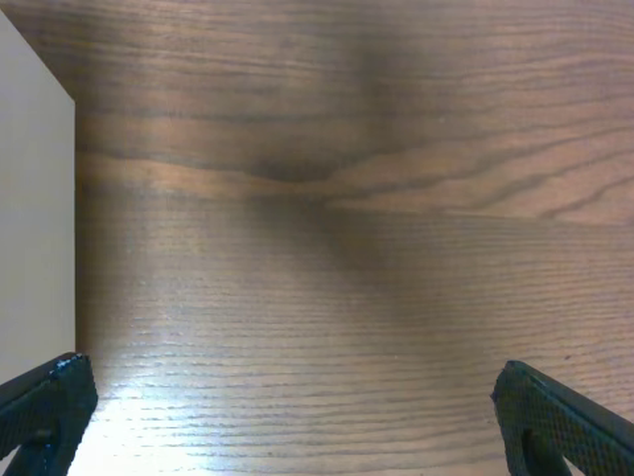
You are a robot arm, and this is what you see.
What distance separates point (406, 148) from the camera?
Roughly 269 mm
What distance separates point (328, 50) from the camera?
Roughly 265 mm
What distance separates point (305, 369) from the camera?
Roughly 240 mm
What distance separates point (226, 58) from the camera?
Roughly 250 mm
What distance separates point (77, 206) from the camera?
Roughly 222 mm
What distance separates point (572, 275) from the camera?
Roughly 285 mm
